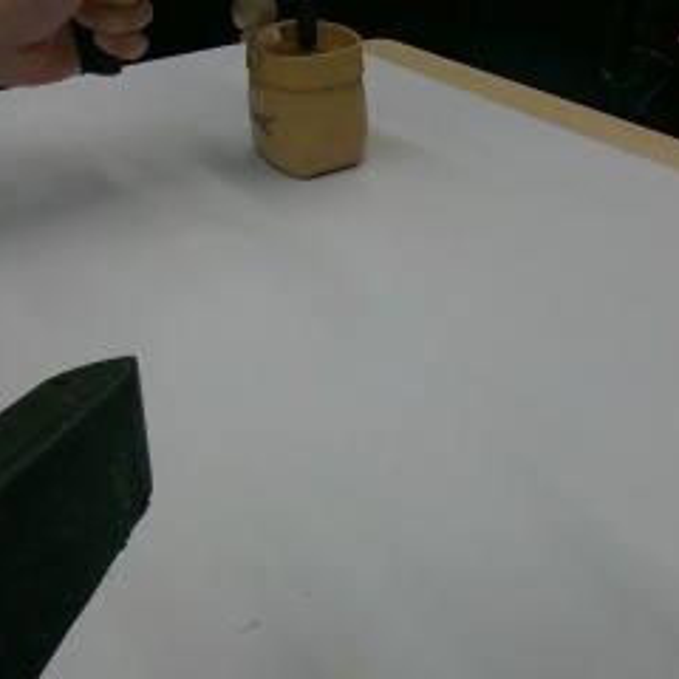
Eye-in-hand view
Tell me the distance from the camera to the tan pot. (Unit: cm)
37.5 centimeters
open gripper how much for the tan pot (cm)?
7.0 centimeters
